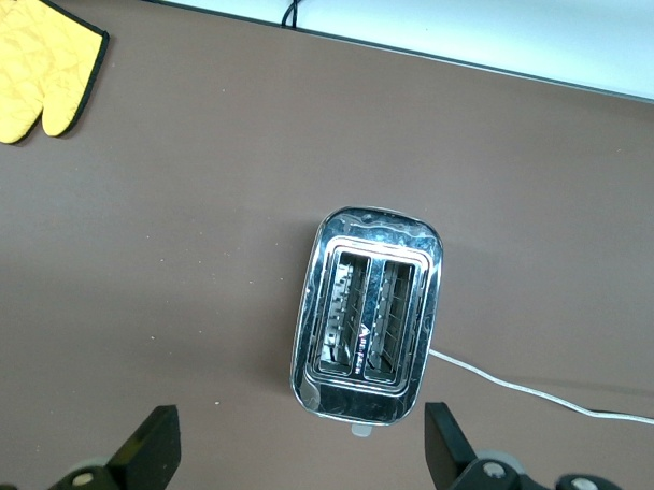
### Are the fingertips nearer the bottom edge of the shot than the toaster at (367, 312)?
yes

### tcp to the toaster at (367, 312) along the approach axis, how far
approximately 30.9 cm

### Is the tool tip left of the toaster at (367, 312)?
yes

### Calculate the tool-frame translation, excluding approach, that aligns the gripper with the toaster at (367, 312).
right: 5.7 cm and down: 3.6 cm

